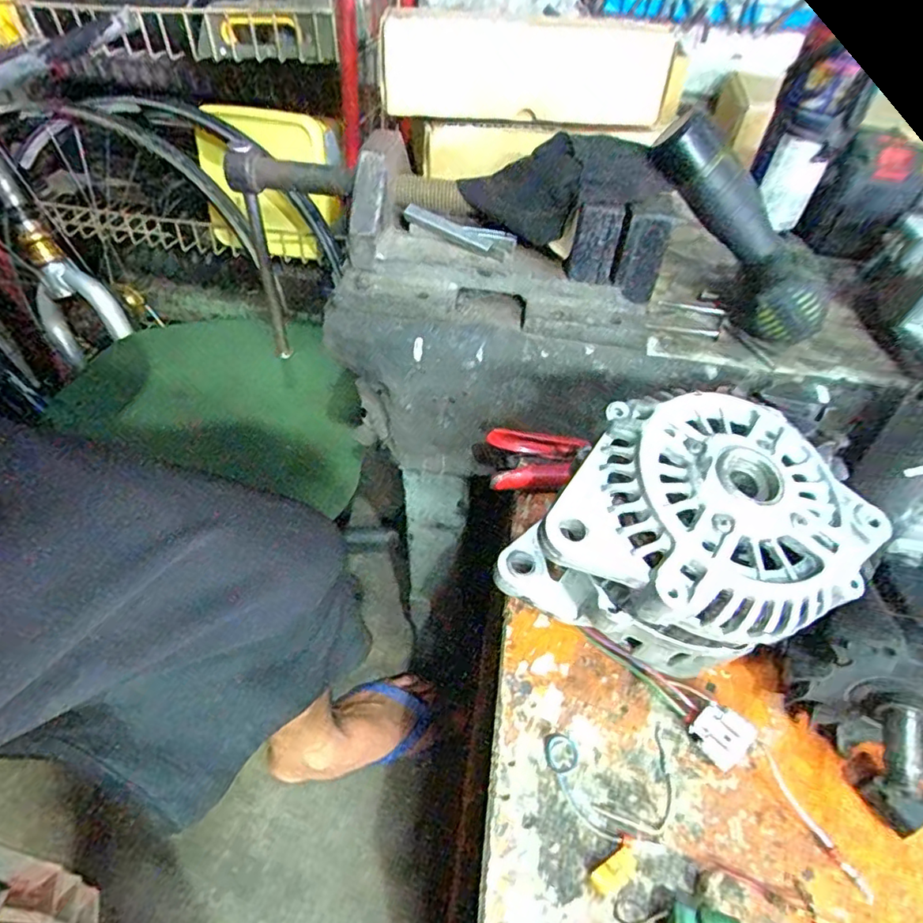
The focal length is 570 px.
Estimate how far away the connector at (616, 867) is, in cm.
27.2
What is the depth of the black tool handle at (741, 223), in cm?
43.7
